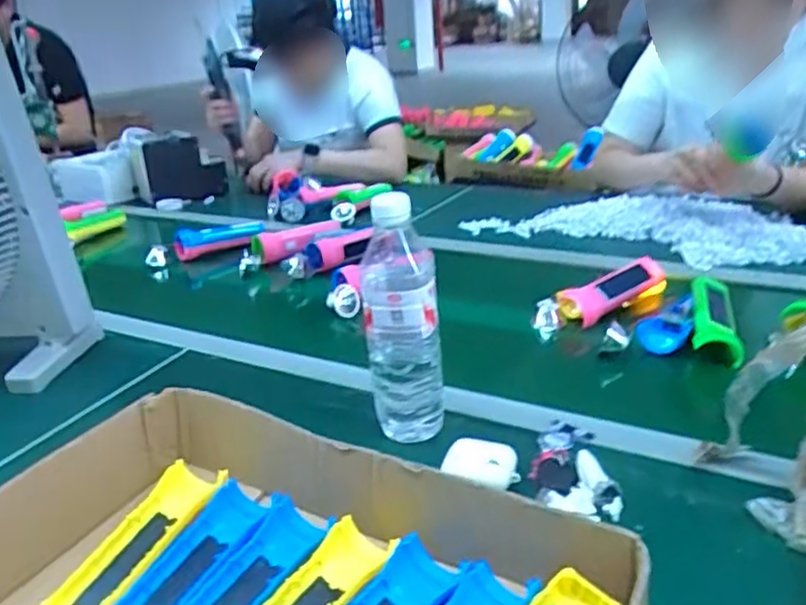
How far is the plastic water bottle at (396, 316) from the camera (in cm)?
60.1
